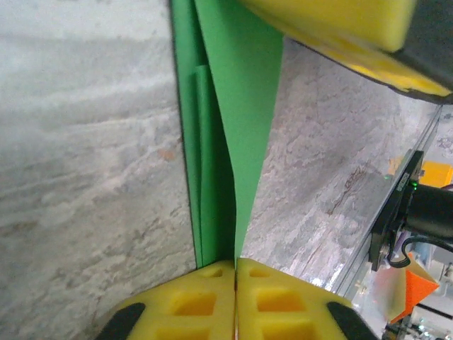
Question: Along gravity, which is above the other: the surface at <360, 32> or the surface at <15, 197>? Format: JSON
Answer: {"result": "surface at <360, 32>"}

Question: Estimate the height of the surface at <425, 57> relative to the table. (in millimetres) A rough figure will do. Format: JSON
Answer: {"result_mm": 44}

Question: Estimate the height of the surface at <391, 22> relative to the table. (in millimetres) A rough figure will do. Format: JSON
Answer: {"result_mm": 39}

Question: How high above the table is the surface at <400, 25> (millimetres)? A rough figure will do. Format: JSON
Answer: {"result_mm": 40}

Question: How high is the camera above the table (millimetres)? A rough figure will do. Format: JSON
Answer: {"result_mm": 53}

